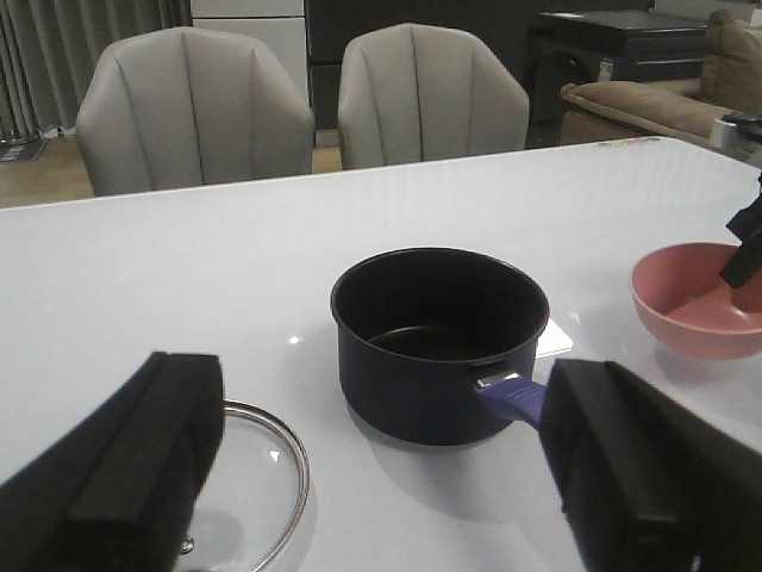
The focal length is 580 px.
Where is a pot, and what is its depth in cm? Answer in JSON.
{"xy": [441, 324], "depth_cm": 55.0}
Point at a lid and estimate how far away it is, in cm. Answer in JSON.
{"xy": [253, 499], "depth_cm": 39.9}
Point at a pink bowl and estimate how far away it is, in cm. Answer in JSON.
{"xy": [684, 310], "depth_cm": 56.2}
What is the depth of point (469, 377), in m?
0.393
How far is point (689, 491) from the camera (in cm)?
7.6
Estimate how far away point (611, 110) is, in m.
1.726
